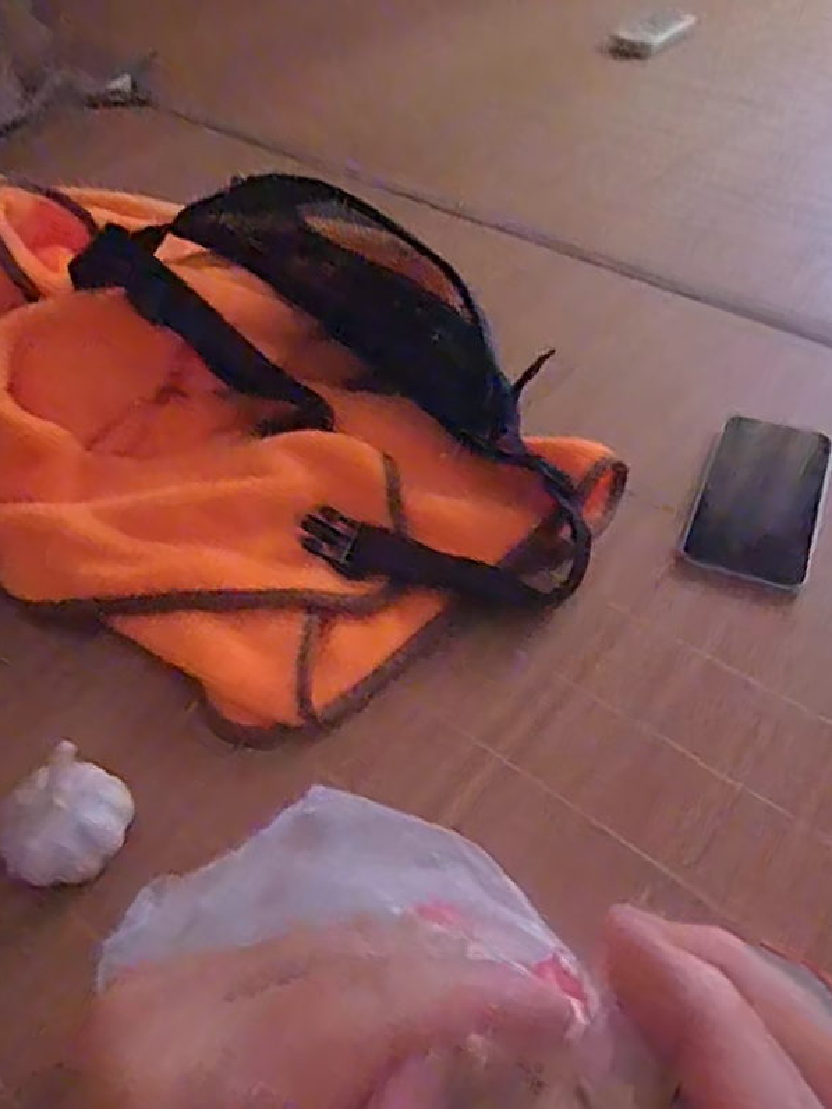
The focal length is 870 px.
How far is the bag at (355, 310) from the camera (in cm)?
55.1
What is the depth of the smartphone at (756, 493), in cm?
54.5
